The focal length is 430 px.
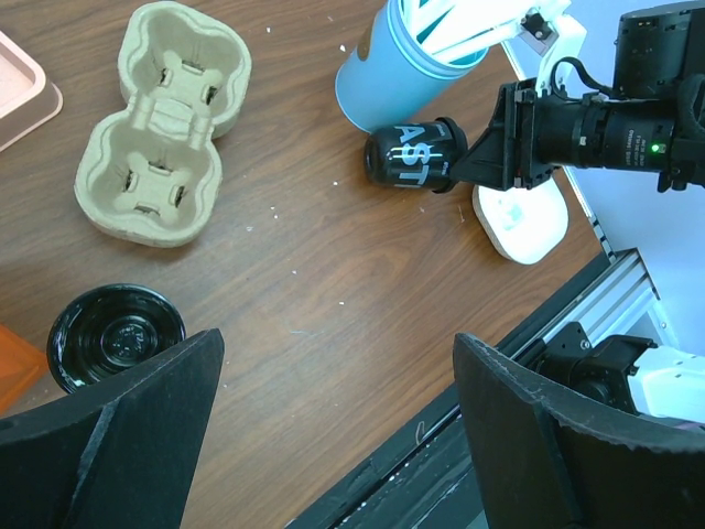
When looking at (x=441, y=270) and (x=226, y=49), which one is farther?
(x=441, y=270)

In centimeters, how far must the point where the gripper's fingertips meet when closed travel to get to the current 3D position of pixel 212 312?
31.7

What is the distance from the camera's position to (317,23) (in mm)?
527

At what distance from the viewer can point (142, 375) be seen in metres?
0.100

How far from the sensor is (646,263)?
718mm

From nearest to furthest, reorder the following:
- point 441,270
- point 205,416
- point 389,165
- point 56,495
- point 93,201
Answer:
point 56,495
point 205,416
point 93,201
point 389,165
point 441,270

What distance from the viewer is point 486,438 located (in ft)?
0.362

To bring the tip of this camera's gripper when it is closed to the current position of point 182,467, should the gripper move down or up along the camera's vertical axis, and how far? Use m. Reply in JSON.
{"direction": "down", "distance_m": 0.029}

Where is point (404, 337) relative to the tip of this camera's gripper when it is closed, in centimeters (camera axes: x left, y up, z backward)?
(-6.3, -6.0, -37.0)

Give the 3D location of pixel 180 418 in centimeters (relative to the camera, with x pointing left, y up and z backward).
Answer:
(4.7, -3.9, -11.2)

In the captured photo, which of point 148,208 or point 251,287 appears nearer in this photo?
point 148,208

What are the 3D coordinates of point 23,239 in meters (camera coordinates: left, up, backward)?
(0.296, 0.025, -0.374)

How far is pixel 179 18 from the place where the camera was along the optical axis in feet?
1.253

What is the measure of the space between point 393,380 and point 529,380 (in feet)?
1.379

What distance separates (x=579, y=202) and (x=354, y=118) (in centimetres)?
40.4

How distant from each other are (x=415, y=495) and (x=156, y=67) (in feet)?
1.723

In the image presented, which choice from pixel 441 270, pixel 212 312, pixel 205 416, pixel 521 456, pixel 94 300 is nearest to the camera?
pixel 521 456

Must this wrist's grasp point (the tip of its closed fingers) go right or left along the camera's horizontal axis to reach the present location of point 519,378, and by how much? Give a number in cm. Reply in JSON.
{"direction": "right", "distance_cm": 4.5}

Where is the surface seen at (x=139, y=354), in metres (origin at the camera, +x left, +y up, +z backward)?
(0.179, -0.070, -0.346)

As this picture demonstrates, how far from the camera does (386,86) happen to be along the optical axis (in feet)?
1.483

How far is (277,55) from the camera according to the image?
1.634 ft

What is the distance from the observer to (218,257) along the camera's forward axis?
1.448 ft

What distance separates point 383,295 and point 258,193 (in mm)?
186

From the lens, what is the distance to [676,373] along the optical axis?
422 mm

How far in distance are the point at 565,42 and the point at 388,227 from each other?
26.1 cm

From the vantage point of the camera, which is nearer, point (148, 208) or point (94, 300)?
point (94, 300)

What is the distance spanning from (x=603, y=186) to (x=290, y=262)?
55.3cm
